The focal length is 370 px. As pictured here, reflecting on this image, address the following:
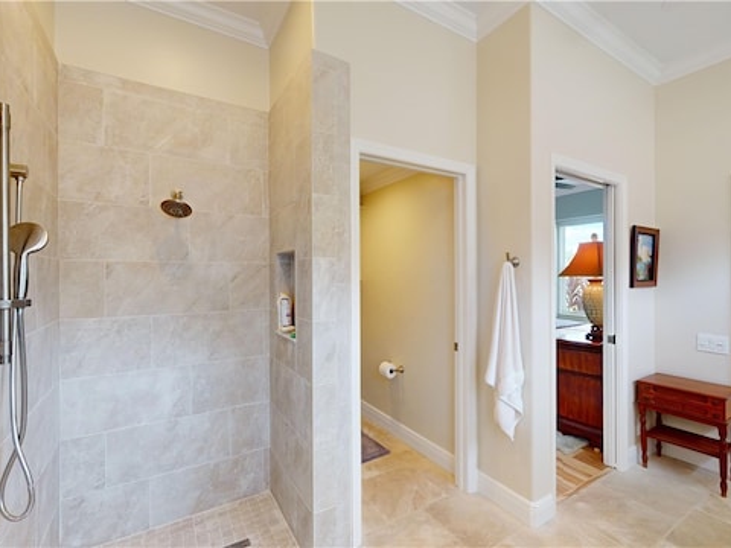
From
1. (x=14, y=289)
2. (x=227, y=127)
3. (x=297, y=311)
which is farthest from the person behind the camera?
(x=227, y=127)

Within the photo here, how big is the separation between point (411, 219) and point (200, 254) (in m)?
1.59

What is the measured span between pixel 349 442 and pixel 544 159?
189 cm

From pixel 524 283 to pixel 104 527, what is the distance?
103 inches

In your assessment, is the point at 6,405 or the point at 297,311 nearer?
the point at 6,405

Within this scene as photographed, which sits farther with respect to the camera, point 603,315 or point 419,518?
point 603,315

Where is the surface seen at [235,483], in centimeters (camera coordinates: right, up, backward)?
(-79, -129, -237)

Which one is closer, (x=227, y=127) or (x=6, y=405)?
(x=6, y=405)

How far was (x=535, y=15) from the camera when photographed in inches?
79.0

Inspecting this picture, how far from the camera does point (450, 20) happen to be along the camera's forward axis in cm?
223

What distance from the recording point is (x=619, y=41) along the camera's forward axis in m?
2.38

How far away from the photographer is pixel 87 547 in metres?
2.05

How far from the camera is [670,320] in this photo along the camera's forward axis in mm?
2693

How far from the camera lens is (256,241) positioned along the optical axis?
243 cm

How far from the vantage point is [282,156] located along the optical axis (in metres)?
2.22

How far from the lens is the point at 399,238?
10.6 ft

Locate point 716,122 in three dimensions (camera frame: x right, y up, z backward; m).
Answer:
(2.49, 1.07, -2.45)

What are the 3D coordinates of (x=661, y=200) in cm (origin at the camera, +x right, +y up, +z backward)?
(232, 58, -274)

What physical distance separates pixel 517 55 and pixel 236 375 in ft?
8.30

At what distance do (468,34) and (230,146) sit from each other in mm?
1645

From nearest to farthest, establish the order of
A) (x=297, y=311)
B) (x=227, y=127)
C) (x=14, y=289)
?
(x=14, y=289)
(x=297, y=311)
(x=227, y=127)

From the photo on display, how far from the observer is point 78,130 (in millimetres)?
2027

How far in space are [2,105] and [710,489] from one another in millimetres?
3951
